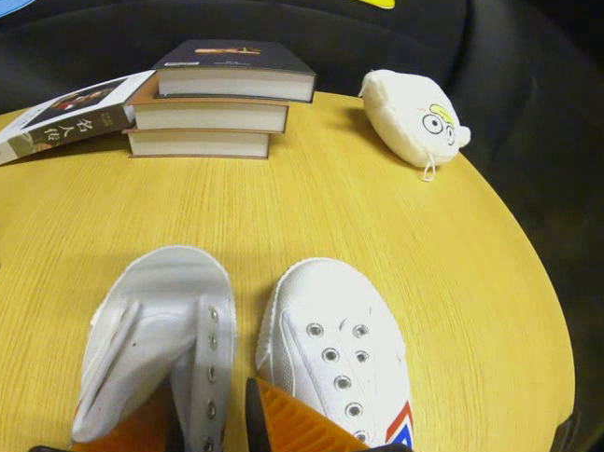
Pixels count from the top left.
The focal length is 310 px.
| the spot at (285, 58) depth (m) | 0.341 |
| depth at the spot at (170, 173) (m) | 0.304 |
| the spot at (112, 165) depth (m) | 0.303 |
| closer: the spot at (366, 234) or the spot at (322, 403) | spot at (322, 403) |
